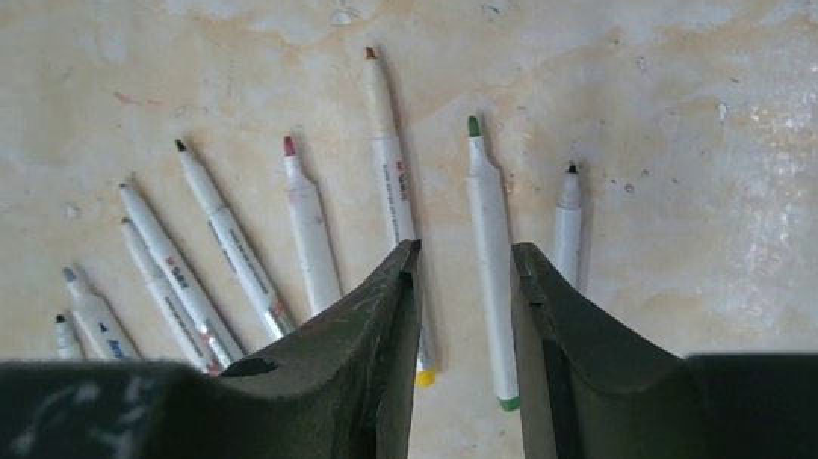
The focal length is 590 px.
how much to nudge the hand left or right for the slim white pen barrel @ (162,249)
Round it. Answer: left by 14 cm
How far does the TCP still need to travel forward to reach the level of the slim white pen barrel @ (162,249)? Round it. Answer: 6 cm
